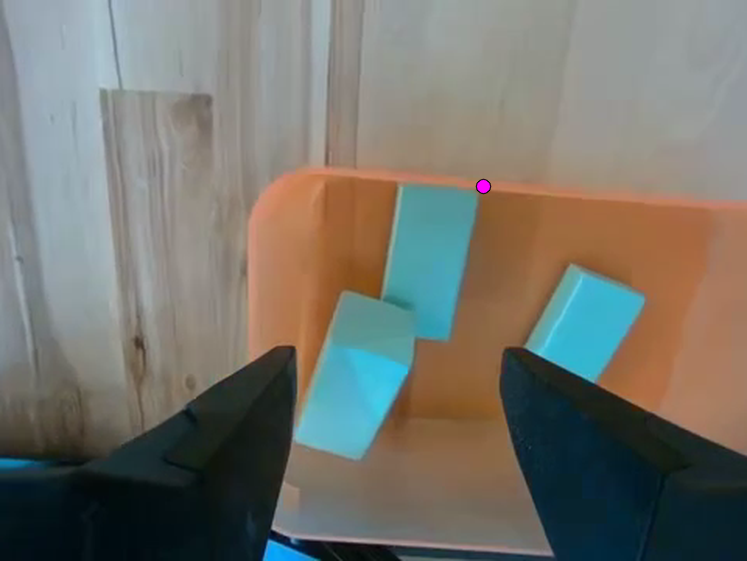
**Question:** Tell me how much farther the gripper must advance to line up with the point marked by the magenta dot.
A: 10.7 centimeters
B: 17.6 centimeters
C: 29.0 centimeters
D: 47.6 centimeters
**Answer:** A: 10.7 centimeters

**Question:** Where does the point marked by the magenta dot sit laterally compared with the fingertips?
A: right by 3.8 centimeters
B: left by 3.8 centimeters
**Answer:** A: right by 3.8 centimeters

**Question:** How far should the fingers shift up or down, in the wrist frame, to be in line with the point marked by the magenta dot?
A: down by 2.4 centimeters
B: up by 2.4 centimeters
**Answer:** B: up by 2.4 centimeters

